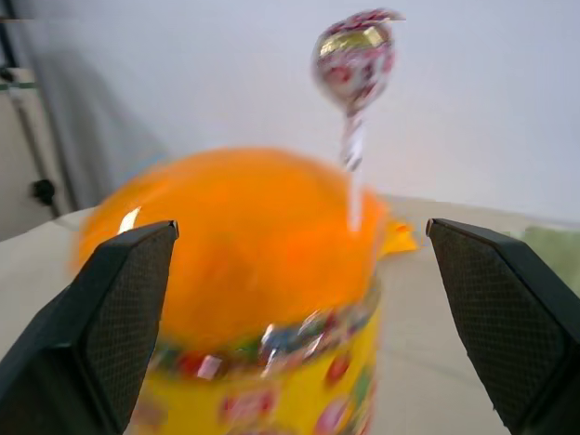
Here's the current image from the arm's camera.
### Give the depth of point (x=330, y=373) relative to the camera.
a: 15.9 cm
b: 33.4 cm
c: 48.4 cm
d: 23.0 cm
a: 15.9 cm

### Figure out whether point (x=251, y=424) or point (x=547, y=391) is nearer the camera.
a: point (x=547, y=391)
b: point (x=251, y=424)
a: point (x=547, y=391)

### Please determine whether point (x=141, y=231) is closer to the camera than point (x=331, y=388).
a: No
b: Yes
b: Yes

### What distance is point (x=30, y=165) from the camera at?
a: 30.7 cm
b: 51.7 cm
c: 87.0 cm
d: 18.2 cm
c: 87.0 cm

